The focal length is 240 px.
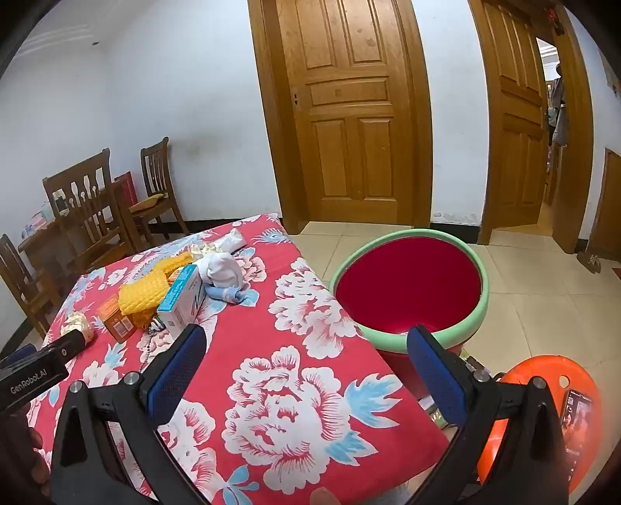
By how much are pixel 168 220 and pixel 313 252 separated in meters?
1.552

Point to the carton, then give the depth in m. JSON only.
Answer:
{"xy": [183, 299], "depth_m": 0.246}

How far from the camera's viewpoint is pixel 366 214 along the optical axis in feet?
5.456

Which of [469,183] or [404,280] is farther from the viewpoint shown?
[469,183]

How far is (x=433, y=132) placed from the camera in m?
1.042

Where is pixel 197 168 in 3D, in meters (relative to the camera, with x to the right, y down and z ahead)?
(-0.882, -0.708, 1.653)

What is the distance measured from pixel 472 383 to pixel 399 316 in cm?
47.3

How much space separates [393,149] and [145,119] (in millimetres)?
2103

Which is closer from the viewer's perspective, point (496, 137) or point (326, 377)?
point (326, 377)

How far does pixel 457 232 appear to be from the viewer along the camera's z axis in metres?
1.288

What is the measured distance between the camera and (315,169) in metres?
1.612

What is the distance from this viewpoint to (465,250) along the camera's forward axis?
32.1 cm

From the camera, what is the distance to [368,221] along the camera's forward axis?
168.4 centimetres

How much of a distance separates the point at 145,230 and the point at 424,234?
1.798m

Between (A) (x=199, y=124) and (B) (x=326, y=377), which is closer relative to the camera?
(B) (x=326, y=377)

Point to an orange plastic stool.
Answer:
(533,367)

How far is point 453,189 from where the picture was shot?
46.06 inches

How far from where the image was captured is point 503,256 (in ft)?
3.671

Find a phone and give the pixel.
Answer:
(576,424)

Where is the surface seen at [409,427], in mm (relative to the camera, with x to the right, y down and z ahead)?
(77, 130, 136)
